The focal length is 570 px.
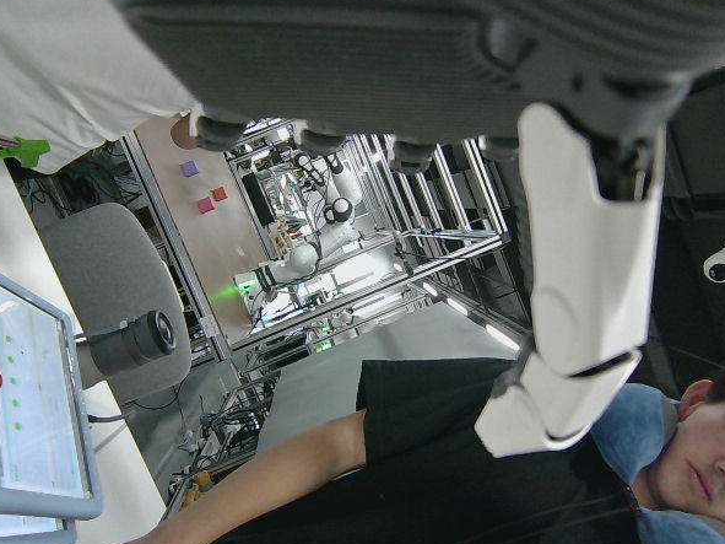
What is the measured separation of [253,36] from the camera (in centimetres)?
8.2

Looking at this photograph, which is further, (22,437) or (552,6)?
(22,437)

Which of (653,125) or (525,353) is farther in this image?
(525,353)

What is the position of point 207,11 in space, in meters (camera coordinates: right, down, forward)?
(-0.021, -0.036, 0.078)

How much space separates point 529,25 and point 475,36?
10 mm

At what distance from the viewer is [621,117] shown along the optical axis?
3.09 inches

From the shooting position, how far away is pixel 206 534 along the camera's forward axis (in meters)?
0.79

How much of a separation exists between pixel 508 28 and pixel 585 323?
58mm

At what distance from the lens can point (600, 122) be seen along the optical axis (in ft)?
0.27

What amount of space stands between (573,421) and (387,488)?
76.3 centimetres

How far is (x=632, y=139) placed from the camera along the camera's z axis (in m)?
0.08

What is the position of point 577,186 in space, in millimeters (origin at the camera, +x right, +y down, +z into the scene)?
(34, -14, 90)

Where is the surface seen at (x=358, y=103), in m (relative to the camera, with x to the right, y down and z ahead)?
(-0.001, -0.029, 0.099)

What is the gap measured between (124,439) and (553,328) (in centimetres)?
140.8

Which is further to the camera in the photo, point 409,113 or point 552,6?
point 409,113

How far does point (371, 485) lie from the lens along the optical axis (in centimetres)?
84.9

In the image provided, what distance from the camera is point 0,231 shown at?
119.1 centimetres

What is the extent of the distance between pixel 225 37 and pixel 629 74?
56 mm

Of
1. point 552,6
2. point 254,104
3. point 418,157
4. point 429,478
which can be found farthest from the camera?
point 429,478

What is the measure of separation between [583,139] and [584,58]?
1.6 centimetres

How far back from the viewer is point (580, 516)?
0.78 metres

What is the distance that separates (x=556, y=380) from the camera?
0.13 m

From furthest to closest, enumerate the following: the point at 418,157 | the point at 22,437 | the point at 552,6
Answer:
the point at 22,437 → the point at 418,157 → the point at 552,6
